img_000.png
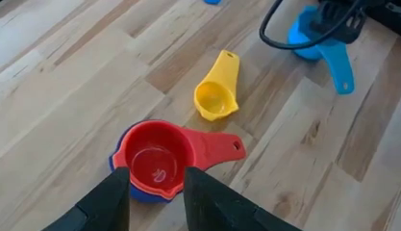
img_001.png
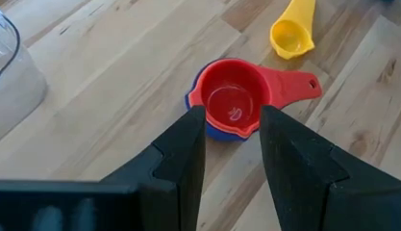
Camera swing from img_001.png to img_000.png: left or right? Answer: Right
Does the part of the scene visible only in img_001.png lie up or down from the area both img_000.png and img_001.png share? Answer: Down
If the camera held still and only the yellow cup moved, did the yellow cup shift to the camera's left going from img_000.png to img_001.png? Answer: No
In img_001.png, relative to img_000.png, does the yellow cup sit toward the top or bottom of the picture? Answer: Top
